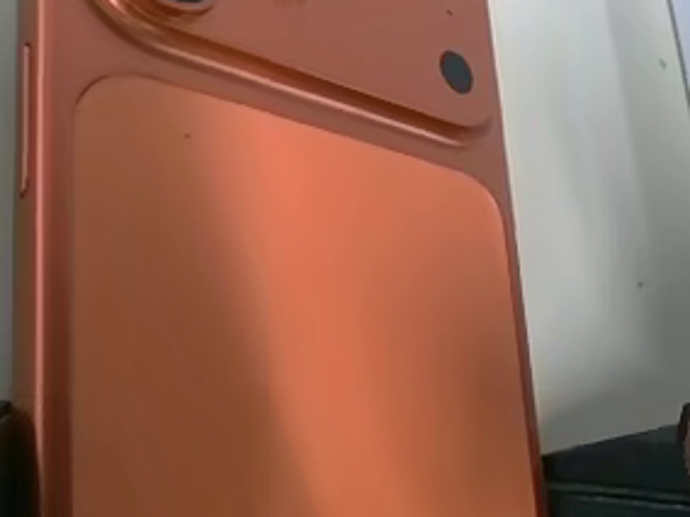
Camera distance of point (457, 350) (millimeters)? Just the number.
125
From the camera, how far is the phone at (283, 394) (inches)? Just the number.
4.1
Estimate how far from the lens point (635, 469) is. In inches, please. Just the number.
5.0
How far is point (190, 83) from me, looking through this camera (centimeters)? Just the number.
10.9
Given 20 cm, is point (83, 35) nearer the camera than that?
yes
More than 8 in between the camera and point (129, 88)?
no
